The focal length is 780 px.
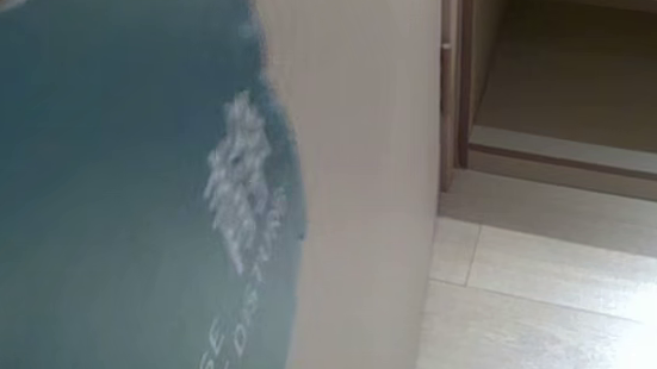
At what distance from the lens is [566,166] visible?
1.31 meters

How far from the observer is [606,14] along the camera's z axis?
1559 mm

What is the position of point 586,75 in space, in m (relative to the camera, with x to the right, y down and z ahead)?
(0.497, -0.212, 1.450)

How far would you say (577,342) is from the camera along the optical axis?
1.14 meters

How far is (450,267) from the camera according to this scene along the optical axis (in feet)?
4.09

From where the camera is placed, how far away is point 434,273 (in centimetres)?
124.2

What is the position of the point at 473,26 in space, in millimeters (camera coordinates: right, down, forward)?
(227, -247, 1180)

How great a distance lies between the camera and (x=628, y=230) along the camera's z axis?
1.27 m

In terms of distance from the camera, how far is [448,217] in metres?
1.31

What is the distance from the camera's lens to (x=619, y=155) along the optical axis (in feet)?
4.29

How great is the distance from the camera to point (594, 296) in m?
1.19

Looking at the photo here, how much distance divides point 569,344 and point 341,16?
0.74 m

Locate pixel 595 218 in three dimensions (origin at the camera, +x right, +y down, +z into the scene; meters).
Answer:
(0.452, 0.055, 1.287)
